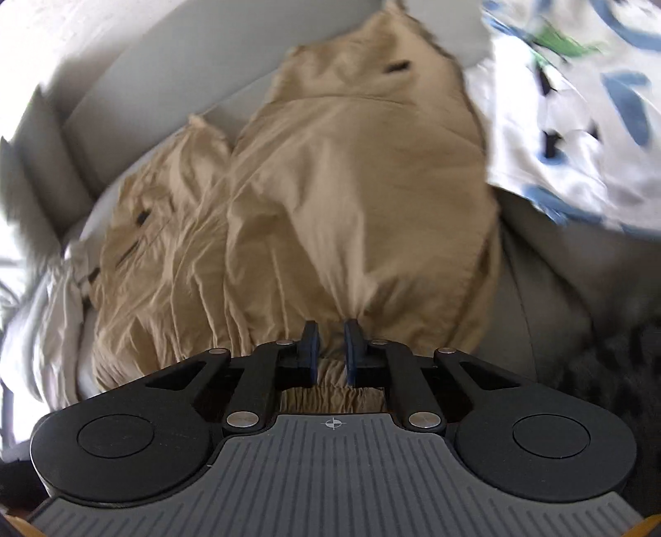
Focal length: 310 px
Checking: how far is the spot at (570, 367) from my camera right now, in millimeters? Approximately 124 mm.
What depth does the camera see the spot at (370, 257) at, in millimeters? It's about 154 mm away.
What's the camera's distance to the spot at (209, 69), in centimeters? About 49.6 cm from the camera.
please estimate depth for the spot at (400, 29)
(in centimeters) 32.1 cm from the camera.
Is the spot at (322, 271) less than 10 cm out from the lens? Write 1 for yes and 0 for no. 0
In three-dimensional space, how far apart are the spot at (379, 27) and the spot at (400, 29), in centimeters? That's roughly 3.8 cm.
